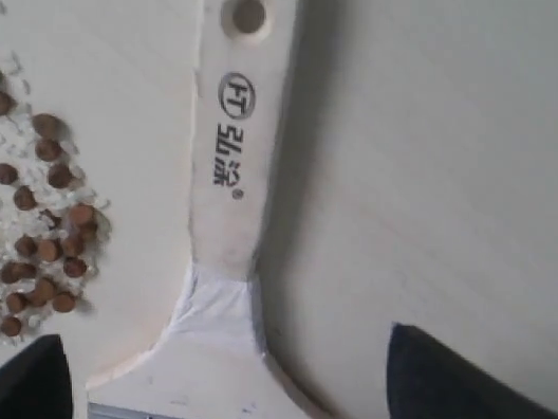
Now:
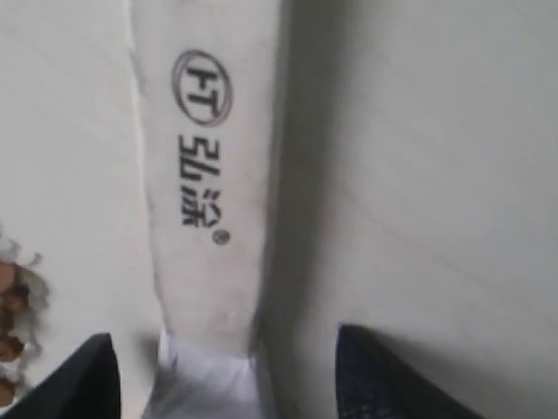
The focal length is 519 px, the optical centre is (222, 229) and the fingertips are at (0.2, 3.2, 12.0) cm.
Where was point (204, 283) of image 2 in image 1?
[222, 225]
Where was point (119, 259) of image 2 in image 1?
[165, 209]
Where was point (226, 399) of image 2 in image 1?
[228, 312]
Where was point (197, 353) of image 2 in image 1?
[211, 276]
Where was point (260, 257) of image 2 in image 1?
[262, 210]
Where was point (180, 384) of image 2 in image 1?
[197, 299]
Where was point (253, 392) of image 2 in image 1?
[247, 308]
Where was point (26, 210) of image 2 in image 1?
[106, 168]
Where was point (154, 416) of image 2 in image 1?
[176, 324]
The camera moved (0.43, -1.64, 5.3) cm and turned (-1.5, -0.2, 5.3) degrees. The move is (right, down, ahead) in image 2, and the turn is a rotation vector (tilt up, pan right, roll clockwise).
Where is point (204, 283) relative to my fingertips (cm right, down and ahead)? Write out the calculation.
In image 1: (222, 225)
Lens distortion: small
Without the rotation = (222, 225) rotated by (1.5, 0.2, -5.3) degrees = (223, 211)
Disparity in y = 211 − 283 = -72 px
Pixels from centre = 211 − 229 = -18 px
Depth = (focal length × move down − pixels from centre × move ahead) / disparity = (519 × (-1.64) − (-18) × 5.3) / (-72) = (-851.16 − (-95.4)) / (-72) = -755.76 / (-72) = 10.5 cm
Right of the camera = (x − centre x) × depth / focal length = (204 − 222) × 10.5 / 519 = -0.4 cm
Down from the camera = (y − centre y) × depth / focal length = (283 − 229) × 10.5 / 519 = 1.1 cm
Offset = (right, down, depth) − fingertips = (-0.4, 1.1, 10.5) − (0.2, 3.2, 12.0) = (-0.6, -2.1, -1.5) cm
Between the fingers? no
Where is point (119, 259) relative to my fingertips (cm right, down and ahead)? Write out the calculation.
In image 1: (165, 209)
Lens distortion: small
Without the rotation = (165, 209) rotated by (1.5, 0.2, -5.3) degrees = (165, 201)
Disparity in y = 201 − 259 = -58 px
Pixels from centre = 201 − 229 = -28 px
Depth = (focal length × move down − pixels from centre × move ahead) / disparity = (519 × (-1.64) − (-28) × 5.3) / (-58) = (-851.16 − (-148.4)) / (-58) = -702.76 / (-58) = 12.1 cm
Right of the camera = (x − centre x) × depth / focal length = (119 − 222) × 12.1 / 519 = -2.4 cm
Down from the camera = (y − centre y) × depth / focal length = (259 − 229) × 12.1 / 519 = 0.7 cm
Offset = (right, down, depth) − fingertips = (-2.4, 0.7, 12.1) − (0.2, 3.2, 12.0) = (-2.6, -2.5, 0.1) cm
Between the fingers? no
